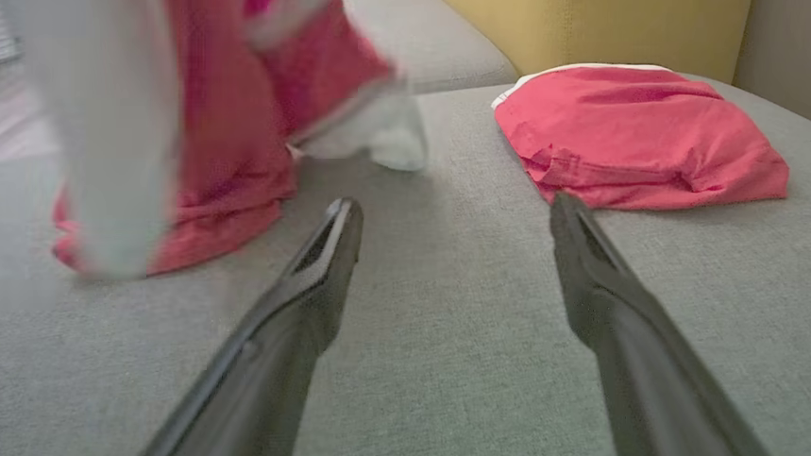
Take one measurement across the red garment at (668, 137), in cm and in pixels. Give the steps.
Actual size ≈ 17.2 cm
Endpoints: (507, 137), (765, 137)
Apparent size = 765 − 507 = 258 px
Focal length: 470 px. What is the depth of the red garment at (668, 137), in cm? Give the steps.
Depth = focal length × actual size / apparent size = 470 × 17.2 / 258 = 31.3 cm
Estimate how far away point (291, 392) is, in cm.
7.0
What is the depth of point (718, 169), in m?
0.289
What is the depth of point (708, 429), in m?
0.056
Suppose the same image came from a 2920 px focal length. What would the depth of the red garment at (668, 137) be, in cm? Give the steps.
Depth = focal length × actual size / apparent size = 2920 × 17.2 / 258 = 194.7 cm
